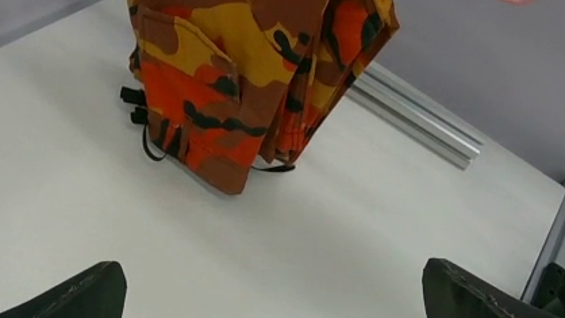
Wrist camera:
Relative to the end effector, the camouflage cloth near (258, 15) falls on the left.
Counting only the direction the gripper points, the camouflage cloth is ahead of the jaw tips by 342 mm.
